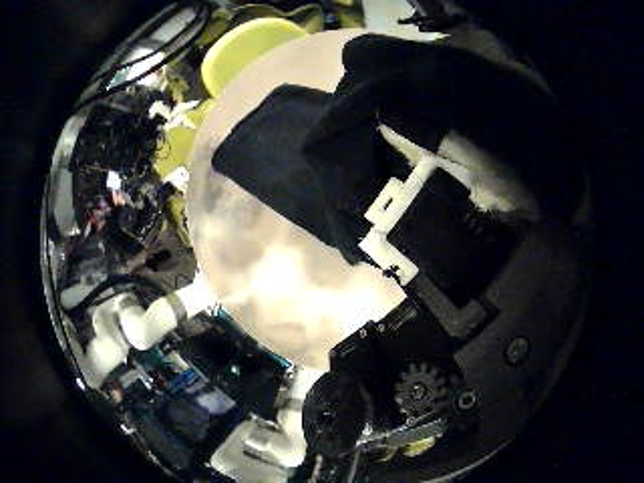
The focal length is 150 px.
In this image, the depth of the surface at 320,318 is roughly two hundred eighty-two millimetres.
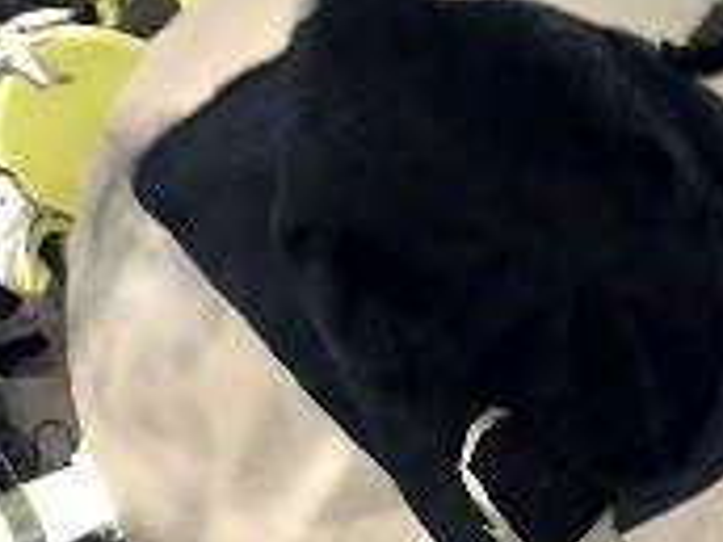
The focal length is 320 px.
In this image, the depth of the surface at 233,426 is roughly one hundred seventy-six millimetres.
